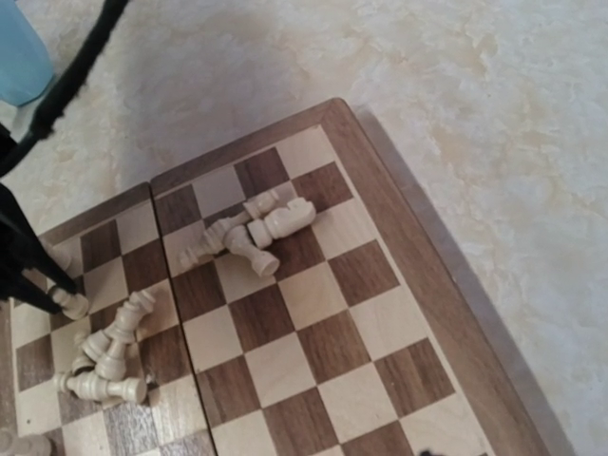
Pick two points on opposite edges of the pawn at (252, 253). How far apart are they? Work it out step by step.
Actual size ~ 3.4 cm
Edges: (229, 231), (272, 273)
Size in pixels = sqrt((272 - 229)**2 + (273 - 231)**2) = 60 px
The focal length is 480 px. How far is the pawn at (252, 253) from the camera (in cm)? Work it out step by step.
Depth = focal length * actual size / size in pixels = 480 * 3.4 / 60 = 27.2 cm
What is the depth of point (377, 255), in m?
0.259
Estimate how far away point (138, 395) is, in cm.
23.9
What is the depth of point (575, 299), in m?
0.244
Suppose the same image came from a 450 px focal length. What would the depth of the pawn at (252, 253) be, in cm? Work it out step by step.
Depth = focal length * actual size / size in pixels = 450 * 3.4 / 60 = 25.5 cm
